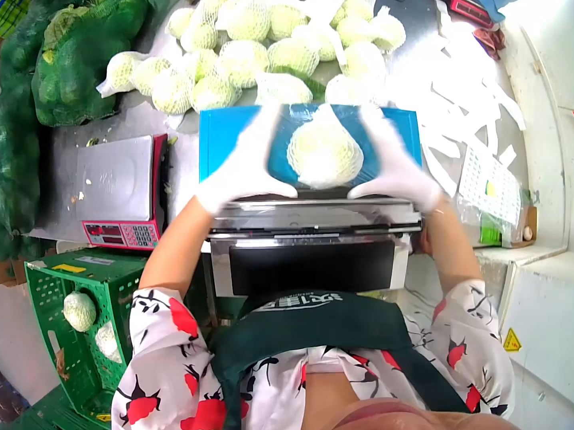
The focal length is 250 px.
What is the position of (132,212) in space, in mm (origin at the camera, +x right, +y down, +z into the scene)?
(-386, -8, 531)

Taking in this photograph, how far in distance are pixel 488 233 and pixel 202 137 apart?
3.017 feet

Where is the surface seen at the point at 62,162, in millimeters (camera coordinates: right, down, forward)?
(-840, -201, 617)

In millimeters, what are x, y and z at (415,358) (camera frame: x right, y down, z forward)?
(141, 154, 205)

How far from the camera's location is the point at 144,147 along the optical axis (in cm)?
52.6

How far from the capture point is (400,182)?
13.50 inches

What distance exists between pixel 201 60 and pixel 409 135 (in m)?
0.55

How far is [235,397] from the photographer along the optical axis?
0.18 m

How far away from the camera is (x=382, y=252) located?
558 mm

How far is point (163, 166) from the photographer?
0.63m

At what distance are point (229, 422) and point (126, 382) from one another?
0.11m

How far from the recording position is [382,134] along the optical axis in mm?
363

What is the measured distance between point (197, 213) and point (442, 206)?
37.5 centimetres

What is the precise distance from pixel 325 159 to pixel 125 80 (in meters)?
0.65

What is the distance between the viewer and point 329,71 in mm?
634

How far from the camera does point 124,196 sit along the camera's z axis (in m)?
0.53

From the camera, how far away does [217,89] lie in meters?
0.53

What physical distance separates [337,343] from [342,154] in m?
0.27
